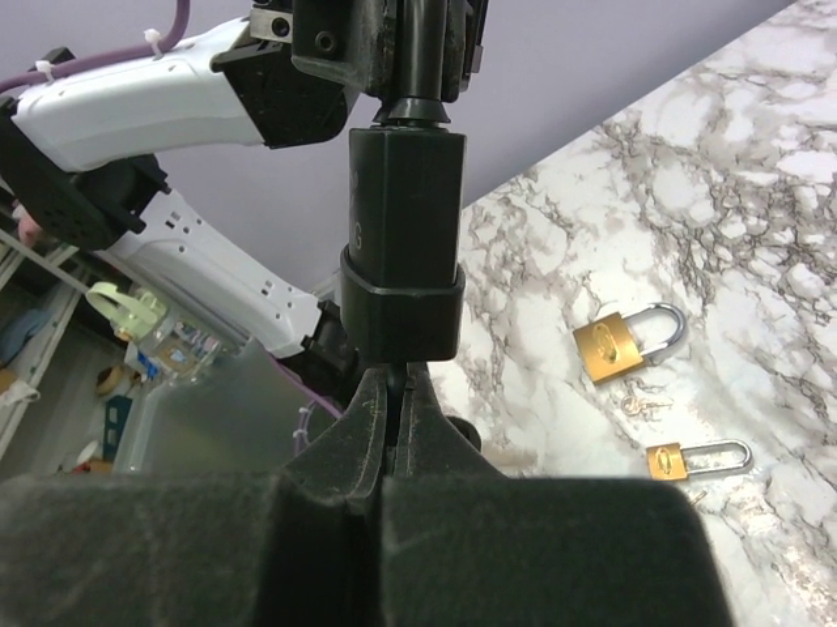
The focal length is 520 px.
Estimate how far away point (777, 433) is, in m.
0.388
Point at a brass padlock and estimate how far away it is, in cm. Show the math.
Position in the image: (611, 353)
Edges: (582, 358), (685, 316)
Span in pixels = sqrt((685 - 582)^2 + (358 - 316)^2) = 111 px
True span: about 10.1 cm
Depth = focal length * true span / span in pixels = 520 * 10.1 / 111 = 47.3 cm
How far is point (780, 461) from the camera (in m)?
0.376
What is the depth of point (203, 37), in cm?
30.7
